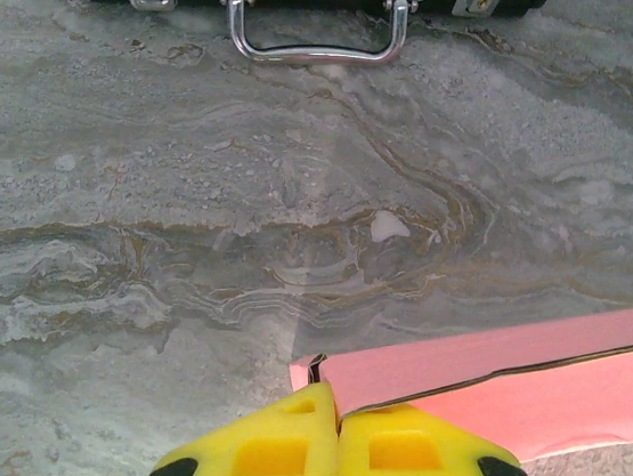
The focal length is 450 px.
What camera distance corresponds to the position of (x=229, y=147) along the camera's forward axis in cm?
25.7

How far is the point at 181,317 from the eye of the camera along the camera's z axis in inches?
8.92

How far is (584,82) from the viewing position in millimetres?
290

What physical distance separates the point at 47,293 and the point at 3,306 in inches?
0.81

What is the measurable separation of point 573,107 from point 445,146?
0.309 ft

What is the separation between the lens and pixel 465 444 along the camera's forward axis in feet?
0.215

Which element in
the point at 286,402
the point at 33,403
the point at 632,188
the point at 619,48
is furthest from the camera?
the point at 619,48

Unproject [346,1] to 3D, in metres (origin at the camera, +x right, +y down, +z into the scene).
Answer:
(0.018, -0.145, 0.274)

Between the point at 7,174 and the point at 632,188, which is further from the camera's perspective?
the point at 632,188

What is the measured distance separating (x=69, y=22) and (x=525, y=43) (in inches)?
11.44

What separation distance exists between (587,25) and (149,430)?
0.370 metres

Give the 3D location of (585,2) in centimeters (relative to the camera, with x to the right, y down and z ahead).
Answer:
(19.1, -16.7, 31.1)

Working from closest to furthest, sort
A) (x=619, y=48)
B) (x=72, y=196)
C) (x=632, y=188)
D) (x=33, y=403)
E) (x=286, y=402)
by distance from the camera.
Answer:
1. (x=286, y=402)
2. (x=33, y=403)
3. (x=72, y=196)
4. (x=632, y=188)
5. (x=619, y=48)

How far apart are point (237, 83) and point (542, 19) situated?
0.701 feet

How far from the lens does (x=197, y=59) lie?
0.273m

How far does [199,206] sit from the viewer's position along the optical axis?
24.5 centimetres

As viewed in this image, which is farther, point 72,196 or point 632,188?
point 632,188

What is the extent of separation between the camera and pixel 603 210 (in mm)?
263

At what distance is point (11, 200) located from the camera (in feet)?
0.781

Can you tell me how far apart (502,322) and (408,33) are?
0.191 m

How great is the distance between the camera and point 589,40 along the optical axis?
0.988 feet

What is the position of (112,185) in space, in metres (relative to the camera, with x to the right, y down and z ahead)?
(-0.111, -0.028, 0.245)

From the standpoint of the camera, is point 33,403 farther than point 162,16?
No
